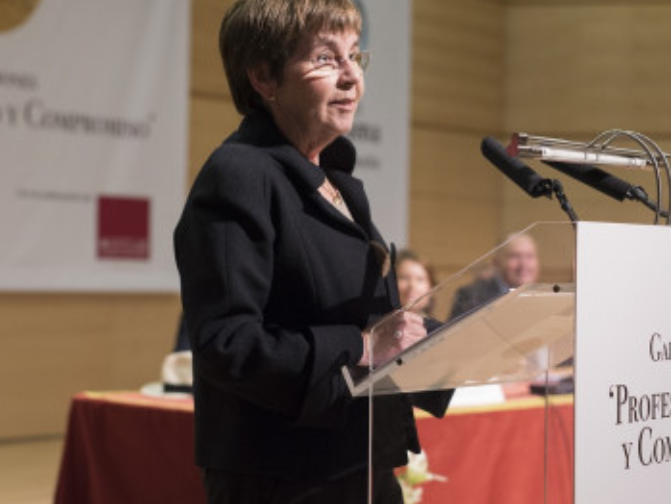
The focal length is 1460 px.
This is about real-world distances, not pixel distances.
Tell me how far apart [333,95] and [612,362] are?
499 millimetres

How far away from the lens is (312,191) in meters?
1.91

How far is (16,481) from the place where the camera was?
696 cm

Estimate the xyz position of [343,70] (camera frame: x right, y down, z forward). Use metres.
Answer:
(0.01, -0.24, 1.94)

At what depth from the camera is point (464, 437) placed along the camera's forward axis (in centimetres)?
399

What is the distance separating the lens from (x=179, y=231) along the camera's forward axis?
1879mm

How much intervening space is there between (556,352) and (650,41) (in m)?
9.71

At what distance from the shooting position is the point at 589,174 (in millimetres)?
2269

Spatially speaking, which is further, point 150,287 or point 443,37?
point 443,37

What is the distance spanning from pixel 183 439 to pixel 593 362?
2.27 metres

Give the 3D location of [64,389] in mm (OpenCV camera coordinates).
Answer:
(-1614, 818, 8715)

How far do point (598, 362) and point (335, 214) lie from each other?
0.39m

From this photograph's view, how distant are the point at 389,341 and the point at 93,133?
6.97m

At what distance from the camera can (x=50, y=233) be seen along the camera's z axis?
27.5 ft

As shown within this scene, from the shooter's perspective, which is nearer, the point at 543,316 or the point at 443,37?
the point at 543,316

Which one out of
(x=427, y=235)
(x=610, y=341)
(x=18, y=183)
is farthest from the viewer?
(x=427, y=235)

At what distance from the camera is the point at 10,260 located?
8.20m

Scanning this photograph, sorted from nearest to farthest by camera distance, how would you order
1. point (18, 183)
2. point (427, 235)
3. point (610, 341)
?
point (610, 341), point (18, 183), point (427, 235)

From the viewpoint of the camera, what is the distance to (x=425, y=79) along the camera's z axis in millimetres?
11078

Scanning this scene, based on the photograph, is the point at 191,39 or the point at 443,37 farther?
the point at 443,37

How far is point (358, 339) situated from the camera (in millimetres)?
1846

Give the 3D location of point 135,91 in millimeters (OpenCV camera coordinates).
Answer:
(-1211, -972, 8831)

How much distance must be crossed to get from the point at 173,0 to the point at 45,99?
119cm
